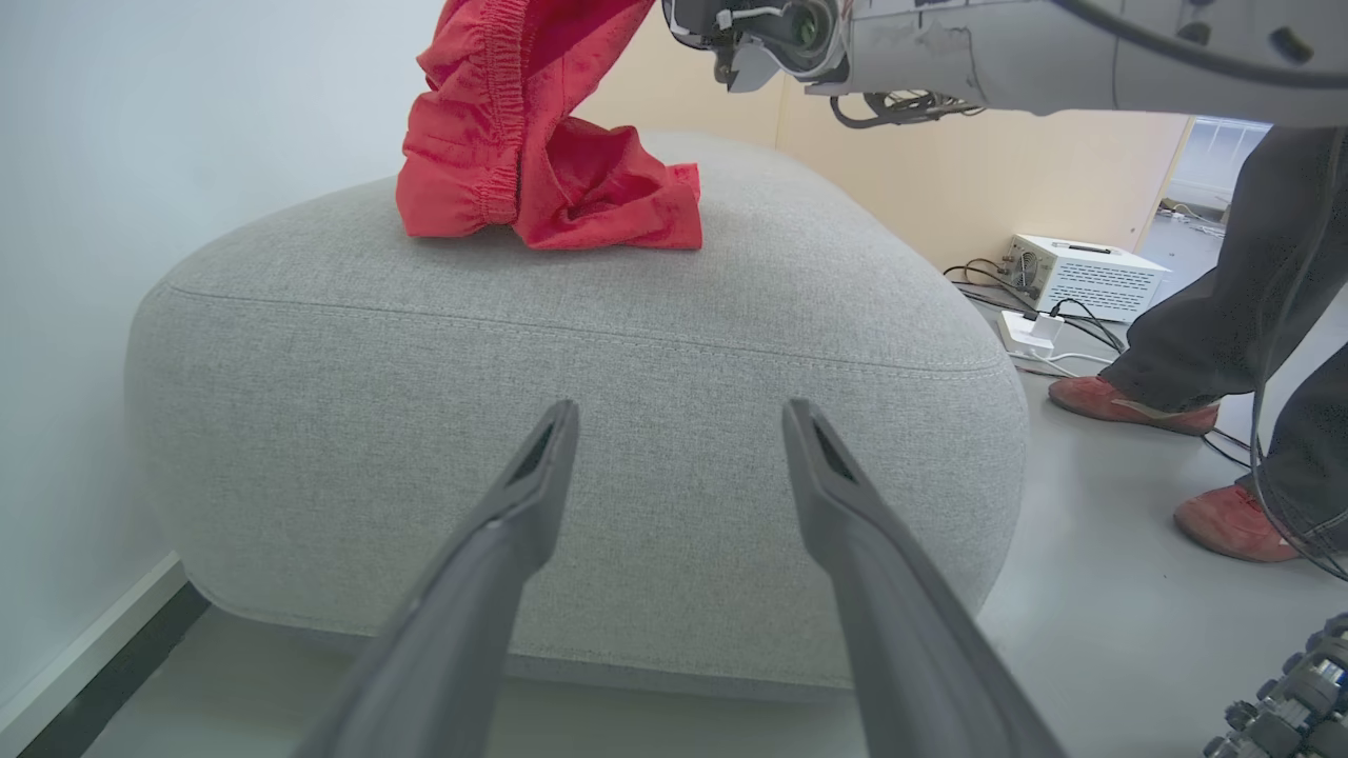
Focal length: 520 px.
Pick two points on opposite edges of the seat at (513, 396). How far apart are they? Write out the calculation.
Physical span ≈ 50.5 cm
Edges: (126, 362), (1028, 443)
Apparent span = √((1028 - 126)² + (443 - 362)²) = 906 px
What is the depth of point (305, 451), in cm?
26.7
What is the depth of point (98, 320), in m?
0.321
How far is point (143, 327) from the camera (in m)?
0.274
